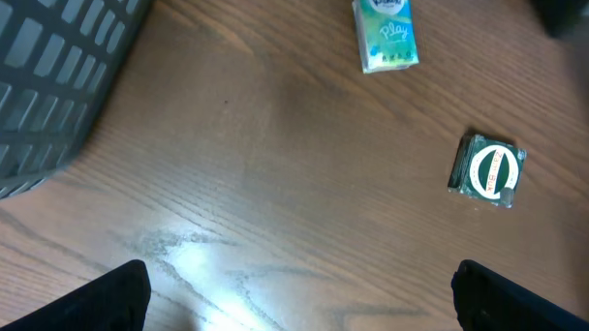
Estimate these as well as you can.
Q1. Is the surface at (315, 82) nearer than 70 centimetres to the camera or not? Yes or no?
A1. Yes.

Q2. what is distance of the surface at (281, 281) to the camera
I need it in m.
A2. Roughly 0.328 metres.

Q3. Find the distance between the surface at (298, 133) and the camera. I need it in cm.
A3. Roughly 32.5 centimetres.

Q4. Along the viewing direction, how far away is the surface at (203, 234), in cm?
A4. Roughly 31.7 centimetres.

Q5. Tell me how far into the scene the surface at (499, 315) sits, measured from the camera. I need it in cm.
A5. Roughly 7.4 centimetres.

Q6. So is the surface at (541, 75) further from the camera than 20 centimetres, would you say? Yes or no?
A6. Yes.

